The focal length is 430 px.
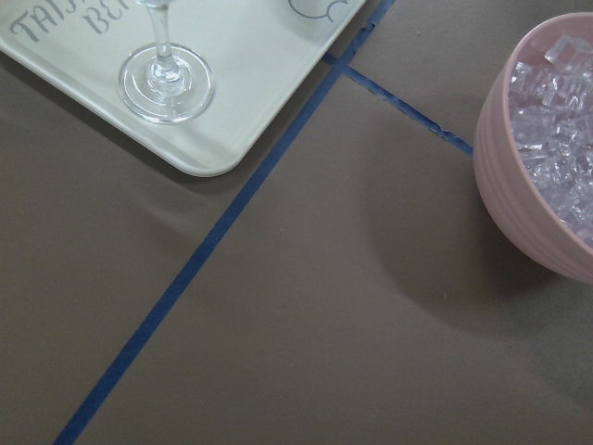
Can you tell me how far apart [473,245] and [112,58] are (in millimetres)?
312

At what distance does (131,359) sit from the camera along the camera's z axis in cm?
26.8

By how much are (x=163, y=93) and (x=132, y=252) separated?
0.122 m

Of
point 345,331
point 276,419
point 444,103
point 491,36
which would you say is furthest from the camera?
point 491,36

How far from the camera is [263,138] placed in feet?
1.090

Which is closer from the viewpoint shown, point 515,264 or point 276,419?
point 276,419

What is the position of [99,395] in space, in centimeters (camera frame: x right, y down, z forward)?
(-11.9, 10.3, 25.9)

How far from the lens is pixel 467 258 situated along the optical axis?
0.332 m

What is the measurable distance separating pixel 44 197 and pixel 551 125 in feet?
1.175

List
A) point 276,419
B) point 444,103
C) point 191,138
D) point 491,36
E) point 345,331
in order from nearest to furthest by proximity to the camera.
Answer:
point 276,419, point 345,331, point 191,138, point 444,103, point 491,36

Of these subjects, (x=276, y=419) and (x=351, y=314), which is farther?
(x=351, y=314)

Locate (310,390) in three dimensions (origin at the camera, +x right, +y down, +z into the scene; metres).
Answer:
(0.009, 0.108, 0.282)

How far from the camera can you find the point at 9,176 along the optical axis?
11.37 inches

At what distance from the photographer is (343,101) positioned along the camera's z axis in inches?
14.01

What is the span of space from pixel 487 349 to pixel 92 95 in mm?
343

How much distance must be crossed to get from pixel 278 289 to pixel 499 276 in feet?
0.566

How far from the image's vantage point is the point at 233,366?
0.278 metres

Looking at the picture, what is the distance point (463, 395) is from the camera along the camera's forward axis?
0.299 metres

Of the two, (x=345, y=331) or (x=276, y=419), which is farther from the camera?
(x=345, y=331)

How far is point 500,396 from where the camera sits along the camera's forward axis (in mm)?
303

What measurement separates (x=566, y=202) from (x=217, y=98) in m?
0.263

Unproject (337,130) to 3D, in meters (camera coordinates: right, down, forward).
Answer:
(0.033, -0.076, 0.346)

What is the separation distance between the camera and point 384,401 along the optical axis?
0.288 metres
